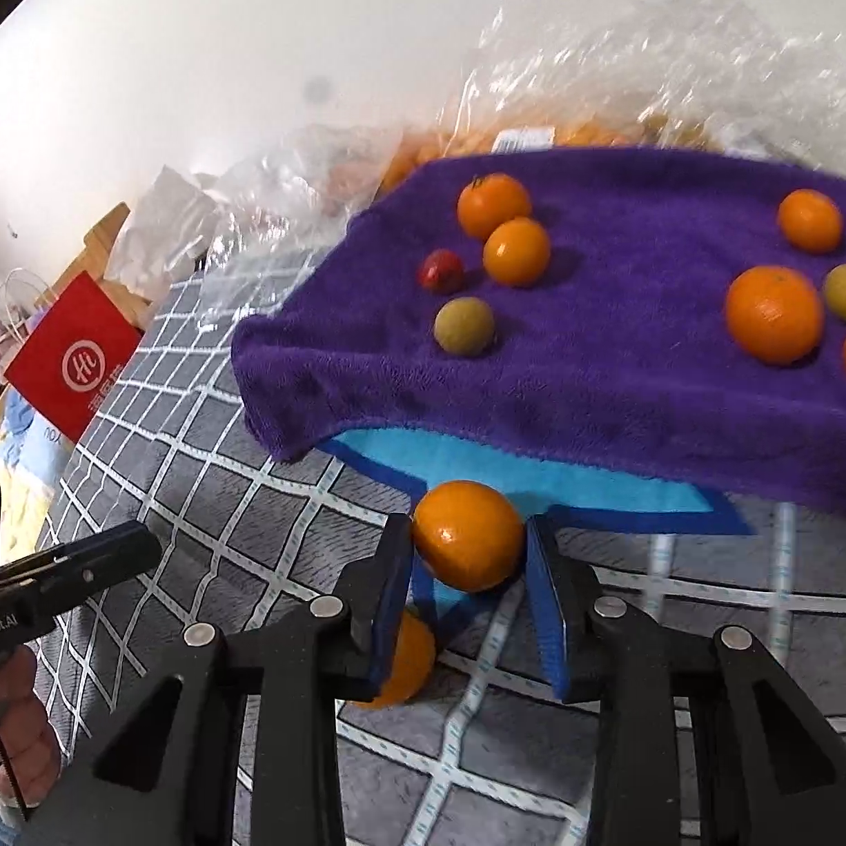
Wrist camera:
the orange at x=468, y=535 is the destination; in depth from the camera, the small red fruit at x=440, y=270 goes closer
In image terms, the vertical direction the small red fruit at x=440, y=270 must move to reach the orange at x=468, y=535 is down.
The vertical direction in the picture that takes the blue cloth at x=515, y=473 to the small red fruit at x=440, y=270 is up.
